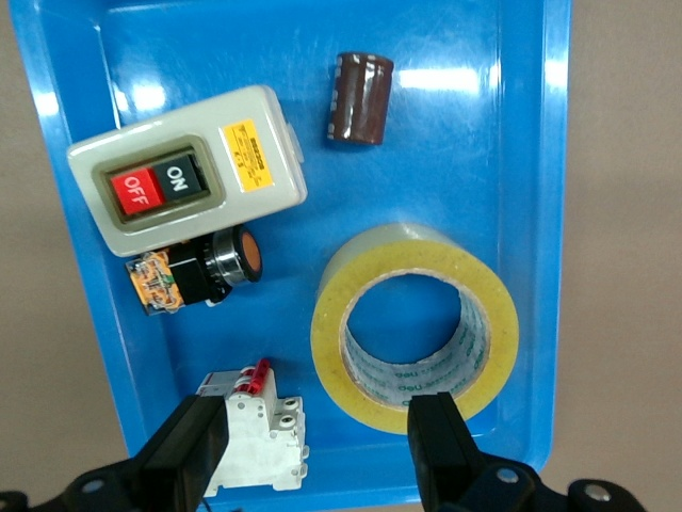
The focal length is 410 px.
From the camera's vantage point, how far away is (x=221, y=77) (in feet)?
0.738

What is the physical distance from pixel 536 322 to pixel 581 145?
0.106 meters

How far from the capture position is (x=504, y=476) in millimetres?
93

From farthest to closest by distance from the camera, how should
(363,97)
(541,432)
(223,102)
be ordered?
(541,432) → (363,97) → (223,102)

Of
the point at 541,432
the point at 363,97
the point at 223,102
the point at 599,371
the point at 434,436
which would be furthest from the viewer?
the point at 599,371

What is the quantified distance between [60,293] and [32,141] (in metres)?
0.092

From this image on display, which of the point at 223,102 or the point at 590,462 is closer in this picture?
the point at 223,102

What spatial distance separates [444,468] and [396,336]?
16.6 cm

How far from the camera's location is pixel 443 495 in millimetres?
103

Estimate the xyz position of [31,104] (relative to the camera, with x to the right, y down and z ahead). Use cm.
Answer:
(-17.4, -8.7, 22.7)

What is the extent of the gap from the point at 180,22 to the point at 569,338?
0.301 m

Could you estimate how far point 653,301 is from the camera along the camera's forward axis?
0.265 metres

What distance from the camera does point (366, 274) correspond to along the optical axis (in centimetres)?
20.6

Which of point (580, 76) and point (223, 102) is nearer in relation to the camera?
point (223, 102)

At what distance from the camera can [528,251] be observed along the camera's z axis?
231mm

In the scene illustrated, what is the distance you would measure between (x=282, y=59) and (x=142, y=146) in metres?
0.091

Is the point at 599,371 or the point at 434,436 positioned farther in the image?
the point at 599,371

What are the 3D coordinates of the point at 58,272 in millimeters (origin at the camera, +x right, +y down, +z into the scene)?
(-177, 7, 253)

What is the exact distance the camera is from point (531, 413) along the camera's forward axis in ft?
0.825

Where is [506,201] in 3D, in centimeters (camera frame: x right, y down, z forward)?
(9.5, -3.5, 24.0)

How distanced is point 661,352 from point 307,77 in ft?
0.945

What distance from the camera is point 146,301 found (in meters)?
0.228

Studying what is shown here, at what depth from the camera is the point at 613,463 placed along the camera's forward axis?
0.977 feet
